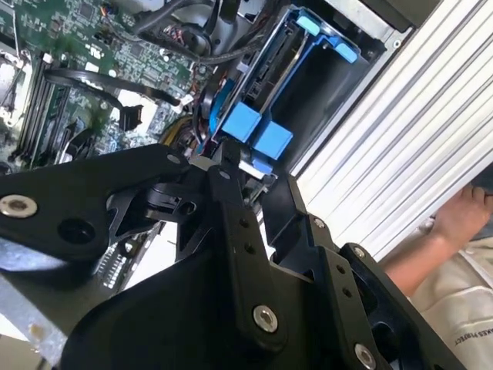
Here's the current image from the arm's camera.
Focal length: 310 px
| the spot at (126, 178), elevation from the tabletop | 29.5 cm |
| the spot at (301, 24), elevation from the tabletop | 14.9 cm |
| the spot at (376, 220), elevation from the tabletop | 0.0 cm |
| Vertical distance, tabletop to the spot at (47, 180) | 30.8 cm |
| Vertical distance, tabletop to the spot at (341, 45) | 15.2 cm |
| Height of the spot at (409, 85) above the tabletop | 0.0 cm |
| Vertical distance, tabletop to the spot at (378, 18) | 16.0 cm |
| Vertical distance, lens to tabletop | 37.2 cm |
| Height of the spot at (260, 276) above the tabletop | 31.9 cm |
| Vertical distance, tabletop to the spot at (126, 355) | 34.0 cm |
